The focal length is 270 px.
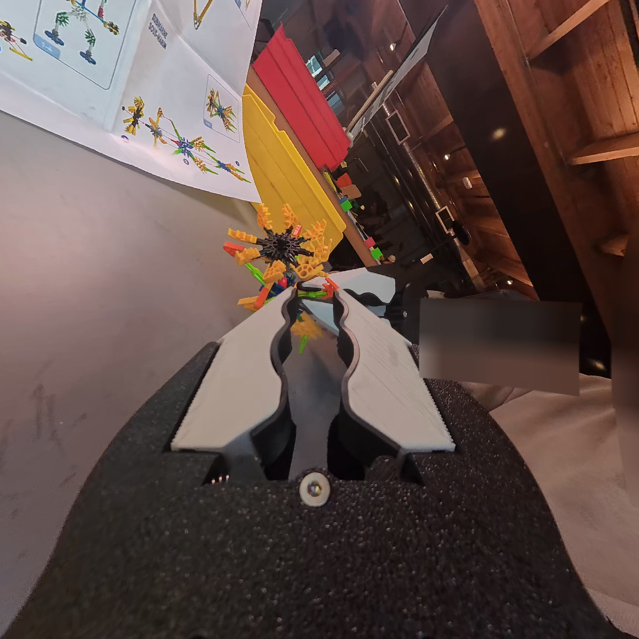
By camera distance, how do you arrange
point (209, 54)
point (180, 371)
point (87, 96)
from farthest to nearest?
point (209, 54) > point (87, 96) > point (180, 371)

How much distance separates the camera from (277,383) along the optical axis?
0.261 ft

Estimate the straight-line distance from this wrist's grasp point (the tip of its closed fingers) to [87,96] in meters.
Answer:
0.254

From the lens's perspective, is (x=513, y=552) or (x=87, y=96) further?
(x=87, y=96)

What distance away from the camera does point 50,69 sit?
192 millimetres

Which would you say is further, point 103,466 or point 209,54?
point 209,54

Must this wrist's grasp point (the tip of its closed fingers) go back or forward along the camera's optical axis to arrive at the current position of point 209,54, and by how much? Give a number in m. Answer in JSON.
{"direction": "forward", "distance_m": 0.149}

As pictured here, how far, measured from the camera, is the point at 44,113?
18.6 cm

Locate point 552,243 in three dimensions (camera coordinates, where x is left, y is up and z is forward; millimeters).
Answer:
(-3164, 1029, 3644)

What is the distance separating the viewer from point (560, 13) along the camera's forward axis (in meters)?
2.587

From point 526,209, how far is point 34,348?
4.811m

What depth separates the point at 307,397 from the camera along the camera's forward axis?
0.932 ft

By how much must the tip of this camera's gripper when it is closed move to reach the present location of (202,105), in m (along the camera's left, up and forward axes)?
(0.138, 0.239, 0.165)

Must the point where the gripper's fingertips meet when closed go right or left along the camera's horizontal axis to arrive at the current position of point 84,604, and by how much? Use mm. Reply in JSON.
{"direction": "left", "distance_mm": 34}

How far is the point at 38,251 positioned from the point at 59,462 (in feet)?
0.348

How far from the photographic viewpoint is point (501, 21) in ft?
9.195

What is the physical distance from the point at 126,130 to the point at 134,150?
0.017 meters

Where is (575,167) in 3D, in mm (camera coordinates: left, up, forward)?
(-3078, 1826, 3222)

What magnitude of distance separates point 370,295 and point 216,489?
190mm

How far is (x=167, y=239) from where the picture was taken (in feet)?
0.753

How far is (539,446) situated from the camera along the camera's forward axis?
1.003 ft

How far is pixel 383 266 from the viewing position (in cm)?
23.8

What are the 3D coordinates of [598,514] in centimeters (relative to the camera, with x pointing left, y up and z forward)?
(-24.6, -17.2, 23.6)

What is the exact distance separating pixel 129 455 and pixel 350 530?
0.051m

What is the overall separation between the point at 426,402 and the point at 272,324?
6.1 centimetres

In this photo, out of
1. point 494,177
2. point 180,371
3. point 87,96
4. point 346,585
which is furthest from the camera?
point 494,177
